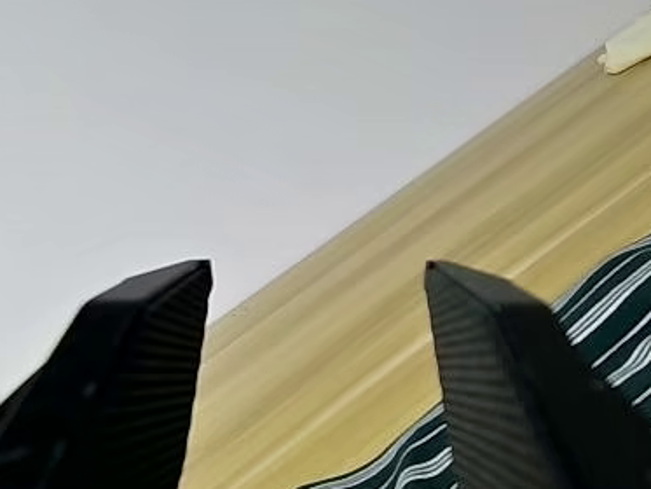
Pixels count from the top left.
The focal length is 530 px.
[request] From the camera's point of view, is the surface at (121, 192) more than 40 centimeters away?
a) Yes
b) No
[reply] a
[request] Which sits further from the lens, the surface at (152, 440) or the surface at (226, 177)?
a) the surface at (226, 177)
b) the surface at (152, 440)
[reply] a
[request] From the camera's point of view, which is nearer: the surface at (323, 205) or the surface at (88, 95)?
a) the surface at (88, 95)
b) the surface at (323, 205)
[reply] a
[request] Tell me the distance from the viewpoint to the surface at (72, 222).
a) 61.0 centimeters
b) 125.1 centimeters
c) 87.4 centimeters
d) 179.2 centimeters
[reply] a
[request] What depth does the camera see the surface at (267, 217) at?
a) 286.7 centimeters
b) 67.2 centimeters
c) 592.2 centimeters
d) 138.8 centimeters
[reply] b
